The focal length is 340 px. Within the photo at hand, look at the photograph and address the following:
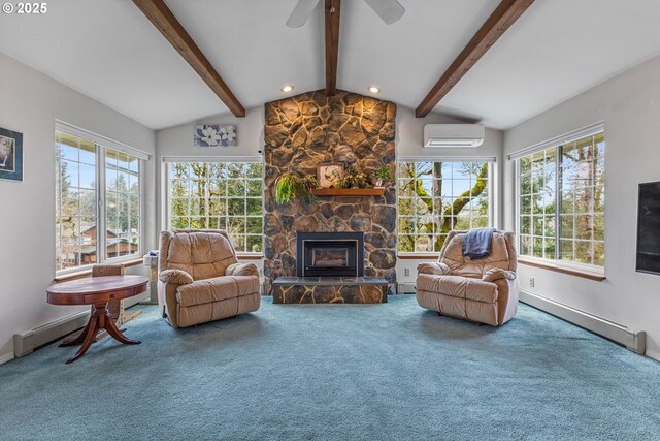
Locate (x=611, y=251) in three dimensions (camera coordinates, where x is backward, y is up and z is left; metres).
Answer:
(-3.14, -0.29, -2.63)

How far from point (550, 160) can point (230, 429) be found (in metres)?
4.48

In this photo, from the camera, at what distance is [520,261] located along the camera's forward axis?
15.0 feet

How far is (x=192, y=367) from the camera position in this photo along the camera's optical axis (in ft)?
8.27

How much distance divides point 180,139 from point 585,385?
17.7ft

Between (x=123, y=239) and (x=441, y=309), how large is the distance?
4.08m

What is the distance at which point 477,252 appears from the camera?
3973 millimetres

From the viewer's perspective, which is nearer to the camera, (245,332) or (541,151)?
(245,332)

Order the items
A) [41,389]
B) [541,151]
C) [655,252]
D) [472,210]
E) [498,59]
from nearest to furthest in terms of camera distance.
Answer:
[41,389], [655,252], [498,59], [541,151], [472,210]

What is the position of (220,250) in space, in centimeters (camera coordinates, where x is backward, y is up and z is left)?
(-413, -37, 135)

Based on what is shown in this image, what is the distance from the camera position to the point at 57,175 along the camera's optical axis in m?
3.37

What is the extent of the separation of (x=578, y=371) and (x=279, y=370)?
7.13ft

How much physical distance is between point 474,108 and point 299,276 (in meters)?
3.36

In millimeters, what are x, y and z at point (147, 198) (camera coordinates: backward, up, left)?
(-4977, 321, 2701)

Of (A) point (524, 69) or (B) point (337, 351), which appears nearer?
(B) point (337, 351)

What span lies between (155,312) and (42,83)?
2548mm

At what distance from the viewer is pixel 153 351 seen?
9.20ft

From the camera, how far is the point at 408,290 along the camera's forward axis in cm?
502

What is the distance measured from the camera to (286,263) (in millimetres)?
4965

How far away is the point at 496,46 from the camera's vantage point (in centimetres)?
312

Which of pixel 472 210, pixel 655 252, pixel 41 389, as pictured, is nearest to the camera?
pixel 41 389

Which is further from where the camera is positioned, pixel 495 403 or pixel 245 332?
pixel 245 332

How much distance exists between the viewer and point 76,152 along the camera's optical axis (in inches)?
143
